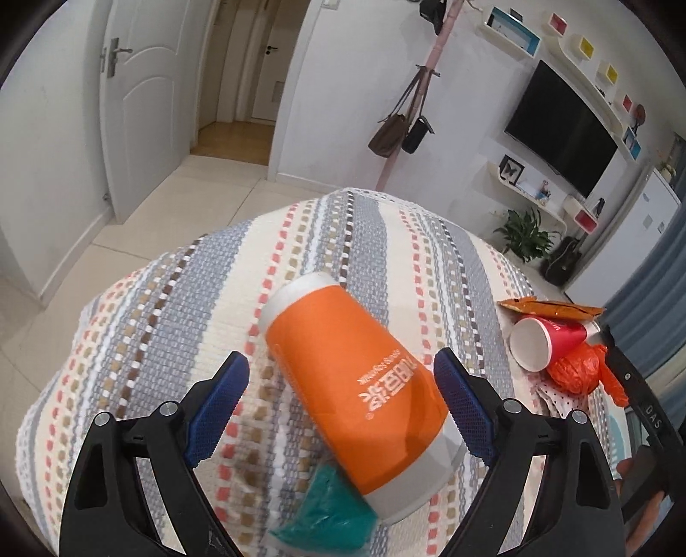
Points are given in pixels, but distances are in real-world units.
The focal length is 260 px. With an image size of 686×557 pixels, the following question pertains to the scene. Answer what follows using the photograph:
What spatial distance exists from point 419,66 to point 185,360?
1.476 m

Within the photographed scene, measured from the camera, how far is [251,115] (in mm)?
2513

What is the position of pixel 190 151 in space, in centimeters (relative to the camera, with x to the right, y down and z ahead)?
(-129.8, -112.5, 175.5)

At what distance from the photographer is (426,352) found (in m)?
0.192

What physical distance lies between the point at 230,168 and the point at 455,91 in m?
1.635

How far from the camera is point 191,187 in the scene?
1455 millimetres

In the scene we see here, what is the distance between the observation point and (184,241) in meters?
1.163

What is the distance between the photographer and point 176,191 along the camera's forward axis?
4.551 feet

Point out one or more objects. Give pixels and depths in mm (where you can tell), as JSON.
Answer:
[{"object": "crumpled teal scrap", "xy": [326, 514]}, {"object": "orange paper cup", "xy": [356, 377], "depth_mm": 108}, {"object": "striped tablecloth", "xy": [172, 321], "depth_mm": 148}]

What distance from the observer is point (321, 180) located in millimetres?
1710

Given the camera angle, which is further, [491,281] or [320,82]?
[320,82]

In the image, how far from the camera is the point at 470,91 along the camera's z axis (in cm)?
115.1

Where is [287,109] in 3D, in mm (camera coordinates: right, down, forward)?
(-348, -1073, 1348)

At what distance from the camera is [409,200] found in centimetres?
176.9

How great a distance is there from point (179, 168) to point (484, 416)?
216.5cm

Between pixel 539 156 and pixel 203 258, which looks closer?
pixel 203 258

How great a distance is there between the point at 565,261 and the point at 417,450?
2812mm

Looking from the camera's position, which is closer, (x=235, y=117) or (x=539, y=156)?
(x=539, y=156)
